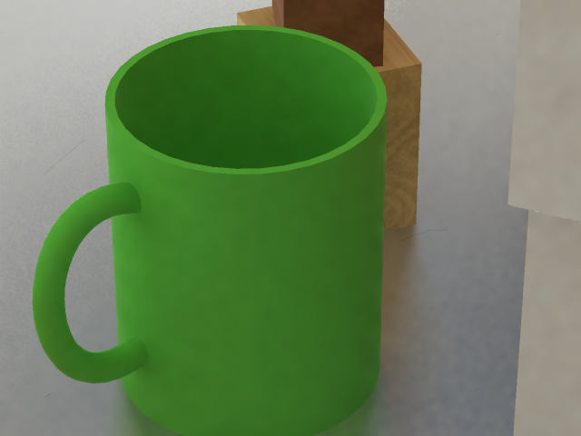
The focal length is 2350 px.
- Say how far pixel x=544, y=331 is from the mug seen at x=235, y=249. Tell me briefly.
- 9.7cm
- Which is farther from the spot the photo was taken from, the mug seen at x=235, y=249 or pixel x=498, y=164? Tell me briefly.
- Looks like pixel x=498, y=164.
- Which is at a greater distance from the camera, pixel x=443, y=92 or pixel x=544, y=331? Tell me briefly.
- Pixel x=443, y=92 is deeper.
- What's the camera depth reading for pixel x=384, y=46? Tell me briefly.
- Around 82.9cm.
